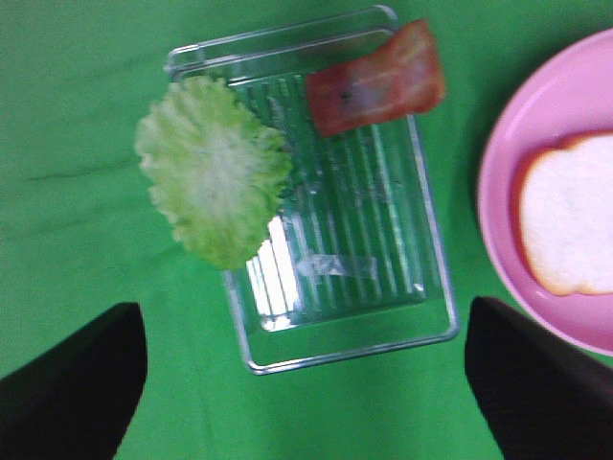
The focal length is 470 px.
Can you tell how far the lettuce @ (213, 182) is from the camera? In mm, please. Roughly is fine. Number only.
285
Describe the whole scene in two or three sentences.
A clear, ridged tray sits on a green surface, with a piece of lettuce and a reddish-brown strip that looks like bacon on it. To the right, a pink plate holds a slice of white bread with a brown crust, partly cut off by the edge of the photo. Two dark, blurry gripper fingers show at the bottom corners.
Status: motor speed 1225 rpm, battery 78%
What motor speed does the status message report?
The motor speed is 1225 rpm.
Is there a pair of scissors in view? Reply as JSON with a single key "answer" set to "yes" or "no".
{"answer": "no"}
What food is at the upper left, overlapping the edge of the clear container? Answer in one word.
Lettuce
Depth reading at the plate @ (499, 192)? In mm, please. Roughly is fine. Number only.
314
